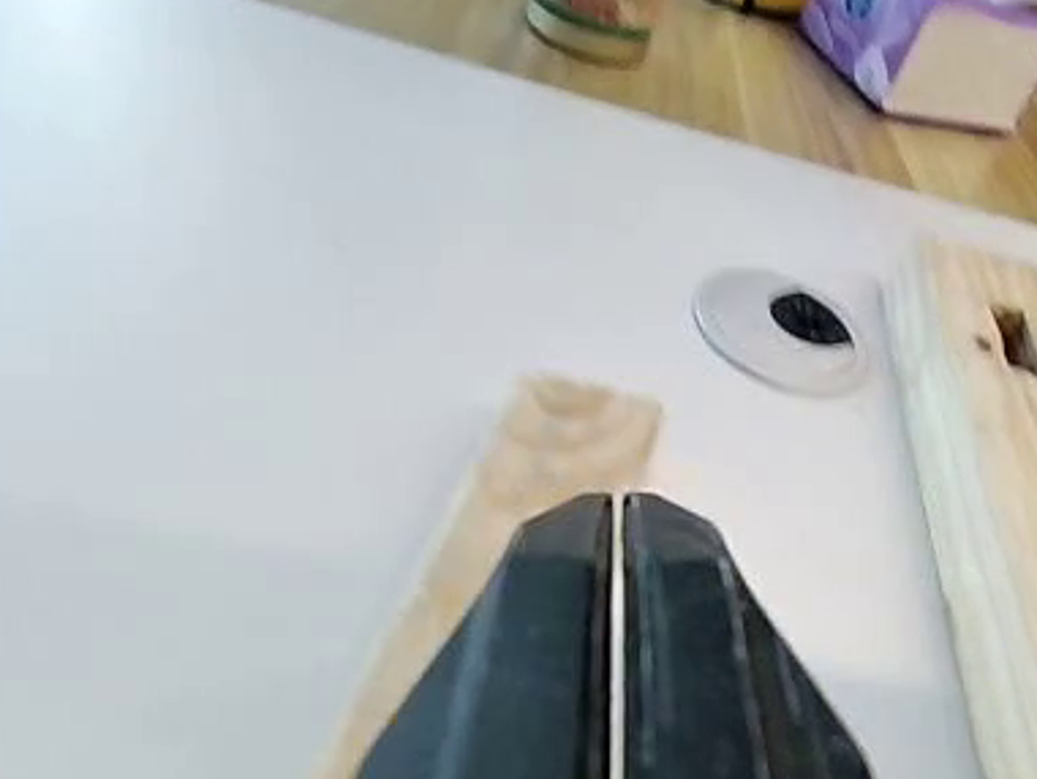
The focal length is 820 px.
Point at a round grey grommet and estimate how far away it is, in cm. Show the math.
Position in the image: (768, 322)
Opposite edges: (697, 290), (863, 373)
Size in pixels = sqrt((863 - 697)^2 + (373 - 290)^2) = 186 px
Physical size ≈ 5.5 cm
Depth = focal length * physical size / size in pixels = 820 * 5.5 / 186 = 24.2 cm
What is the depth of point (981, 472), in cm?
19.9
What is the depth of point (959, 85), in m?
0.416
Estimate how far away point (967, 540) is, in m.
0.193
